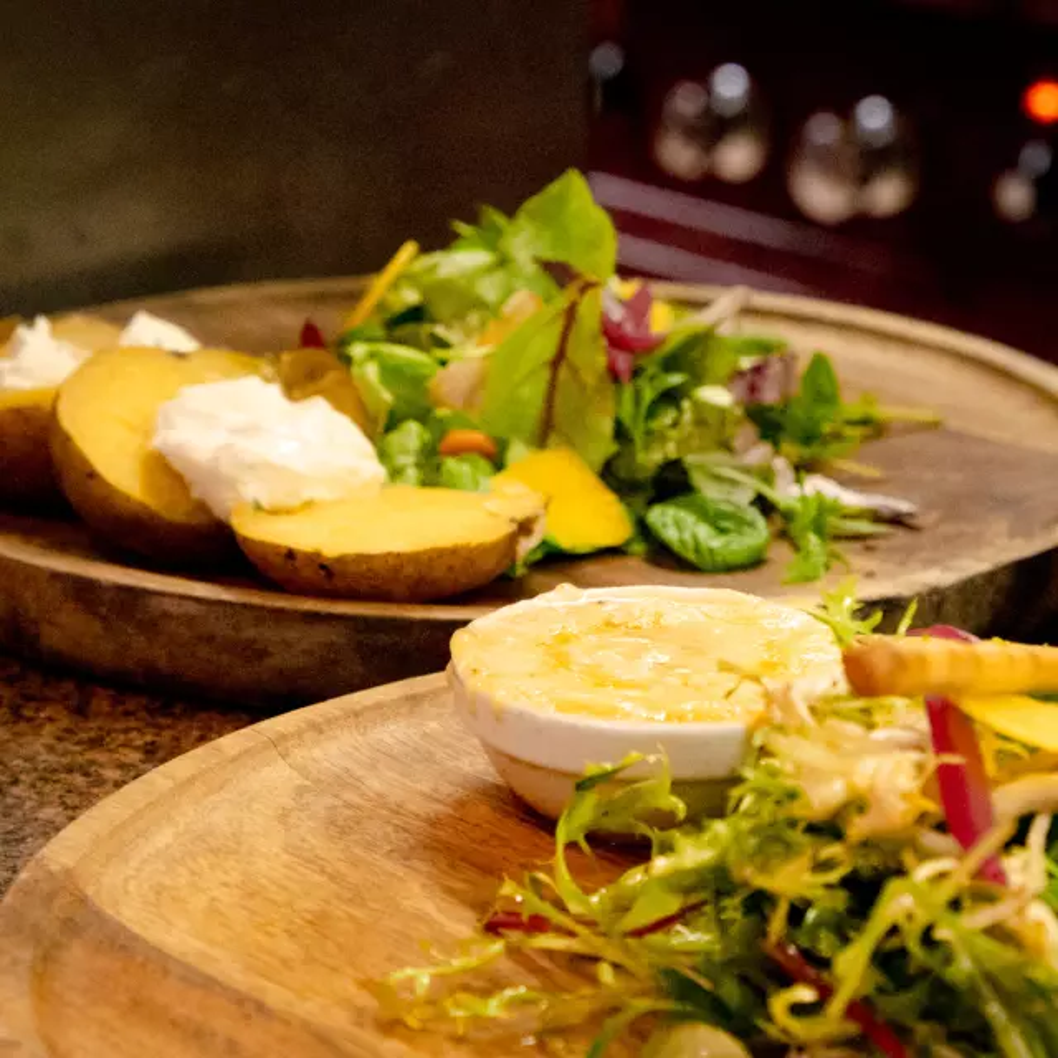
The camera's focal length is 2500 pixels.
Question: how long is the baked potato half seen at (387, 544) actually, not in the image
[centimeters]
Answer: Roughly 8.2 centimeters.

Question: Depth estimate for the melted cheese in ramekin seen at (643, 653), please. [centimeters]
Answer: Roughly 57.7 centimeters.

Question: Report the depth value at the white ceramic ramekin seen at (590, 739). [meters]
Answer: Roughly 0.550 meters.

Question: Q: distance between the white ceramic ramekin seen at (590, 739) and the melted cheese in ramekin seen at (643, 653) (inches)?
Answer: Roughly 1.4 inches.

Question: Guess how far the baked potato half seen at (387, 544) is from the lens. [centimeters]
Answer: Roughly 68.6 centimeters.

